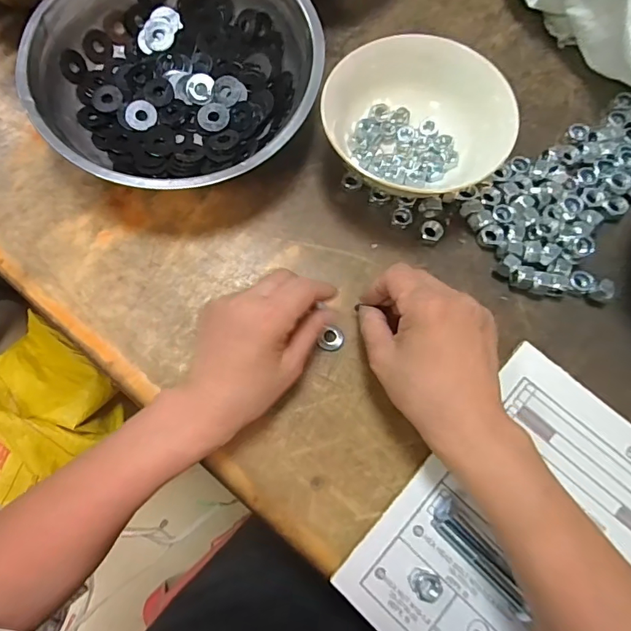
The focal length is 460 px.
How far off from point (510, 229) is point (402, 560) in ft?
0.88

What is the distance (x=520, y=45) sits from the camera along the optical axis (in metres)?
0.50

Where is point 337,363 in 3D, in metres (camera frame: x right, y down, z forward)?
(0.012, 0.038, 0.385)

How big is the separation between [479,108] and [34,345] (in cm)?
89.9

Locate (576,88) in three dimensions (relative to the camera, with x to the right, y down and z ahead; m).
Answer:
(0.236, -0.217, 0.486)

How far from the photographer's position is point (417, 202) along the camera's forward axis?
423 mm

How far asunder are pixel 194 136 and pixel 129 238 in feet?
0.39

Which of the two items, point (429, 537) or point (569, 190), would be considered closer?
point (429, 537)

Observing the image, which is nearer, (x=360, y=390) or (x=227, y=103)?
(x=360, y=390)

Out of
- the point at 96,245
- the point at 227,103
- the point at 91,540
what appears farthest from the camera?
the point at 227,103

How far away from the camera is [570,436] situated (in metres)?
0.38

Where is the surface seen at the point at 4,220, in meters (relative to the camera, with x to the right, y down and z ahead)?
(-0.290, -0.089, 0.379)

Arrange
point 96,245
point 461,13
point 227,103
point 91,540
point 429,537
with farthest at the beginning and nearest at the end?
point 461,13 → point 227,103 → point 96,245 → point 429,537 → point 91,540

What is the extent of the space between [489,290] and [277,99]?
25.0cm

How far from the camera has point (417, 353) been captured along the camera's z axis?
1.010 feet

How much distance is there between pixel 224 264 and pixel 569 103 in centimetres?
35.9

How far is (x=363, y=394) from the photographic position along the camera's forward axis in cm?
38.3

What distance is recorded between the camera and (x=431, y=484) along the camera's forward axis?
35.0cm

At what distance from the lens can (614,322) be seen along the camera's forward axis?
0.42 m

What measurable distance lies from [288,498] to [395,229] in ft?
0.78

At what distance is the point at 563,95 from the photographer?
1.590 feet

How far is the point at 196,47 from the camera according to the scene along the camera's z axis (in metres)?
0.44
